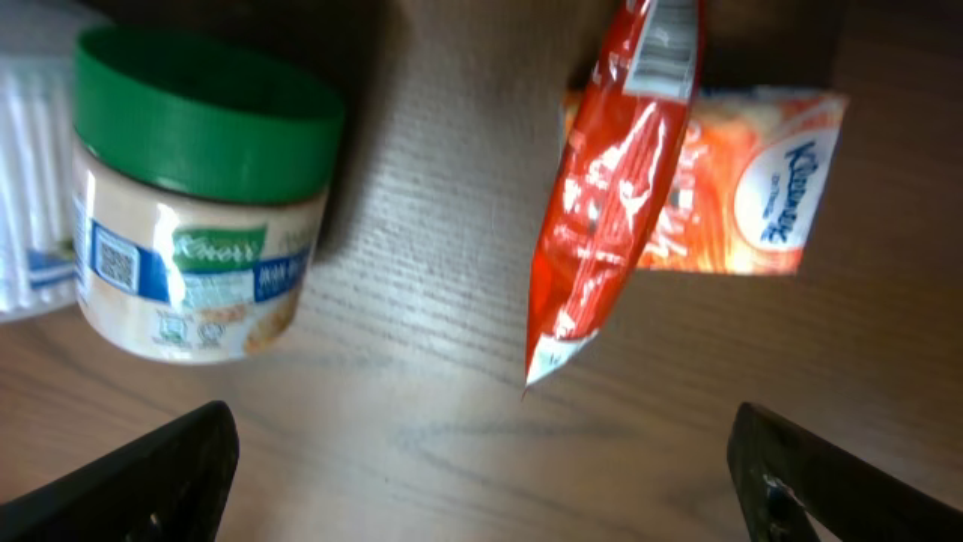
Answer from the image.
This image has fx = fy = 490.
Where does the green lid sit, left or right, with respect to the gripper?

Left

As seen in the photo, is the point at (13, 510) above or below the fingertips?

Below

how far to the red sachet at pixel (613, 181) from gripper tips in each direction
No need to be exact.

Right 4 centimetres, then up 4 centimetres, then forward 6 centimetres

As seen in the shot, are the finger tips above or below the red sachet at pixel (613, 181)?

Below

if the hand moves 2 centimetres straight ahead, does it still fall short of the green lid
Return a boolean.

True

